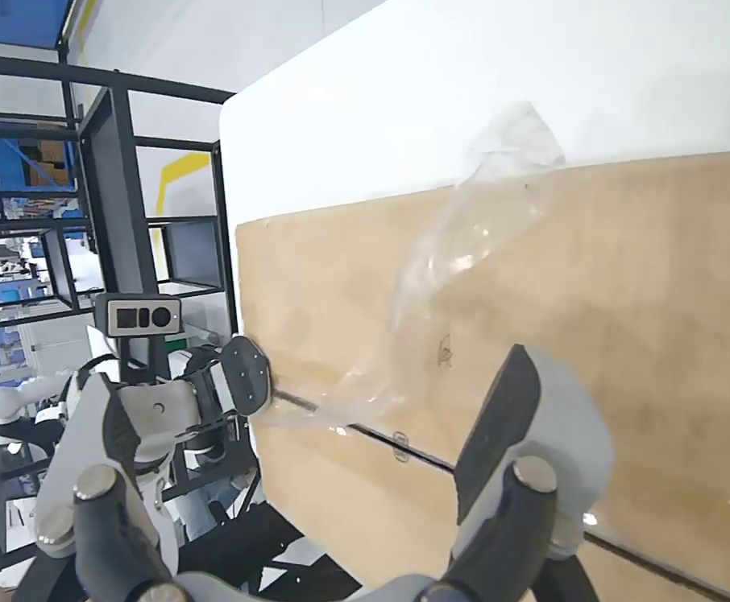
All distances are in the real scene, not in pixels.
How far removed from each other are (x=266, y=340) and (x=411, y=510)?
14.8 centimetres

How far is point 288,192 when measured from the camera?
510 millimetres

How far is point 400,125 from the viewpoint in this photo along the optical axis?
370 millimetres

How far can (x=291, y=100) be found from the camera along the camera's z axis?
0.481 metres

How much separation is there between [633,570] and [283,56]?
168.8 cm

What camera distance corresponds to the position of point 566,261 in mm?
133

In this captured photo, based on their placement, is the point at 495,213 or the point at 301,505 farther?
the point at 301,505

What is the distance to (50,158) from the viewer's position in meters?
2.985

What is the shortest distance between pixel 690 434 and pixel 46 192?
3.870 meters

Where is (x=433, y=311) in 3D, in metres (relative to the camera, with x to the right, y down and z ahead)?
(0.028, 0.006, 0.172)

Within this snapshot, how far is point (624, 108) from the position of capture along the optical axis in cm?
24.9

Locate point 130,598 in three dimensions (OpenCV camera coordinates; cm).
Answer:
(-3.7, 4.7, 5.3)

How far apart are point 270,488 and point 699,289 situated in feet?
1.009

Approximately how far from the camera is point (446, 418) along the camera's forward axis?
176 millimetres

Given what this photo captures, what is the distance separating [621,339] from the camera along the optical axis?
0.405 feet

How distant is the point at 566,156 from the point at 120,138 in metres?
0.689

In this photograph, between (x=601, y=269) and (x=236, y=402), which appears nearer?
(x=601, y=269)

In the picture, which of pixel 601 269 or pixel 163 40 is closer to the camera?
pixel 601 269

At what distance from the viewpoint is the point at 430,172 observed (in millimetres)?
355

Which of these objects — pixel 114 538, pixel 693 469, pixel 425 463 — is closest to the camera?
pixel 114 538

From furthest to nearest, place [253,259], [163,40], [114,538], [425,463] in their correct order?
[163,40] → [253,259] → [425,463] → [114,538]

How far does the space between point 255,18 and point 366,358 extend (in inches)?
71.07

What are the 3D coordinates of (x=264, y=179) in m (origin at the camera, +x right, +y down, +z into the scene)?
(-0.143, -0.168, 0.544)
